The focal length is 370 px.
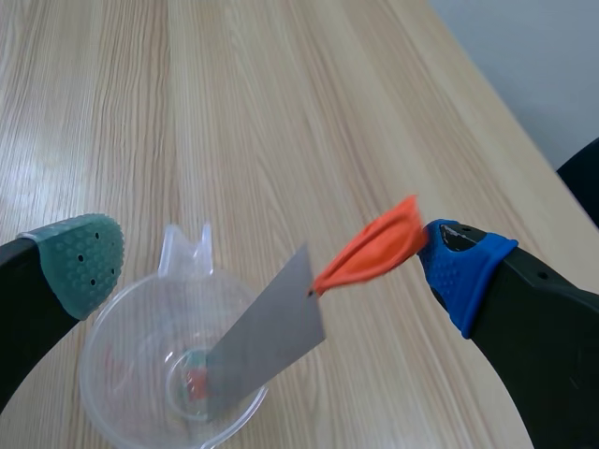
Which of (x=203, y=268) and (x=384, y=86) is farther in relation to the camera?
(x=384, y=86)

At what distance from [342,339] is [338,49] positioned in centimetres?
37.2

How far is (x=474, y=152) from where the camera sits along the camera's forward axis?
39.5 centimetres

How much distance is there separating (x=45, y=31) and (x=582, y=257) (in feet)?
2.080

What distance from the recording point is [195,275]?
20.3 cm

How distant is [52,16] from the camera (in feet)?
1.478

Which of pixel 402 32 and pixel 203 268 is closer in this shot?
pixel 203 268

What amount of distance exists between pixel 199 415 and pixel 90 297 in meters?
0.176

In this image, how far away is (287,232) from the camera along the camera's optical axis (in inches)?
12.58

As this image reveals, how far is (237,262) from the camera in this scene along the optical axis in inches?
11.80

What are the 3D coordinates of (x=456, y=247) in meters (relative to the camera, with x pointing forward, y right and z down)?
(0.094, 0.039, 0.006)

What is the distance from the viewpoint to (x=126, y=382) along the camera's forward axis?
0.691ft

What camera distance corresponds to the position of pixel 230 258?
30.1 cm

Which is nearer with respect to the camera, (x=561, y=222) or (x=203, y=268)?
(x=203, y=268)

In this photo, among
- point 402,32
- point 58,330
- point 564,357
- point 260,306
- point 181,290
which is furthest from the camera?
point 402,32

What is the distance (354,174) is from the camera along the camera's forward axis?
362 millimetres

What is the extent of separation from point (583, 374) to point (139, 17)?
1.852 feet

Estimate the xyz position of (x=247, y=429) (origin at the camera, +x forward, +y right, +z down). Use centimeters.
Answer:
(23.6, -3.8, 13.5)

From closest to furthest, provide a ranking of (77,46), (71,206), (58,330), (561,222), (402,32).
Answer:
(58,330)
(71,206)
(561,222)
(77,46)
(402,32)

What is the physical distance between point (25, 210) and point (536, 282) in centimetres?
36.6

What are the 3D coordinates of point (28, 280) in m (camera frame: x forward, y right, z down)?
(0.080, -0.061, 0.013)

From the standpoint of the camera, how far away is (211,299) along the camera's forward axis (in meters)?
0.219

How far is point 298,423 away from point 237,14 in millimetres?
495
